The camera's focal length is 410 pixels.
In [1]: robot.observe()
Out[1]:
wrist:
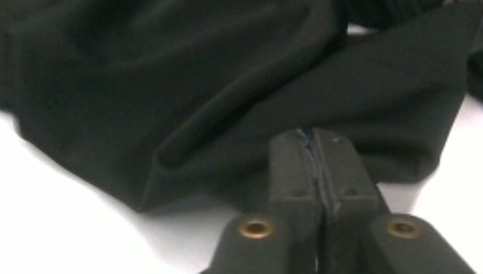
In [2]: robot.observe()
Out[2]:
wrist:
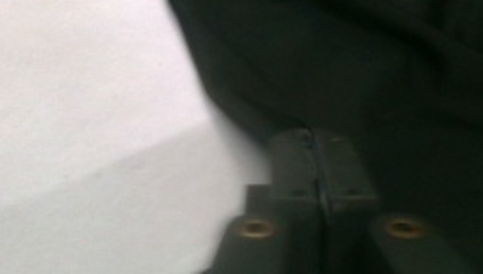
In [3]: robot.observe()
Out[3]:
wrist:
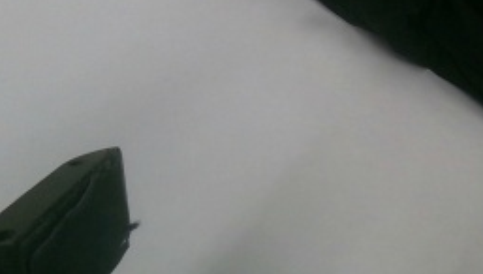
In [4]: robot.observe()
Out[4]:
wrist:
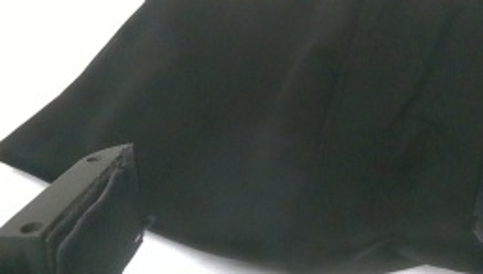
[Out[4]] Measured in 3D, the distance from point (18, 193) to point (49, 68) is 65 mm.
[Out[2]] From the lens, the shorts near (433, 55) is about 170 mm away.
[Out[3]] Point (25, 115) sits 193 mm from the camera.
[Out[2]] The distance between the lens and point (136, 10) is 142 mm.
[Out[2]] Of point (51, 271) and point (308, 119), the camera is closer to point (51, 271).
